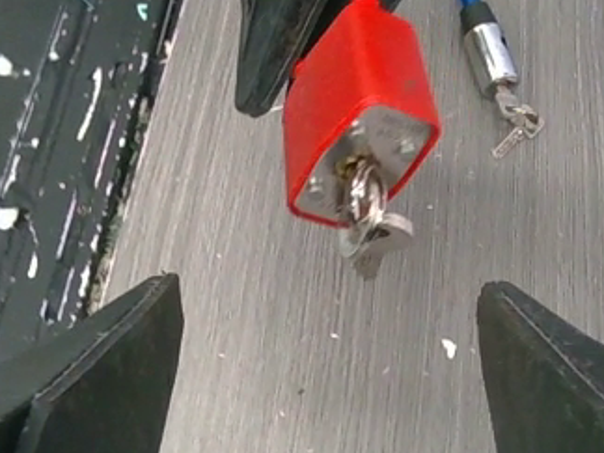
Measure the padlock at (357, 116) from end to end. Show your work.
Real size ≈ 4.1 cm
Edges: (289, 208), (417, 38)
Size in pixels = √((417 - 289)² + (208 - 38)²) = 213 px
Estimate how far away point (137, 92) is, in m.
0.45
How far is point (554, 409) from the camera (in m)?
0.10
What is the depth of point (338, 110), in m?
0.13
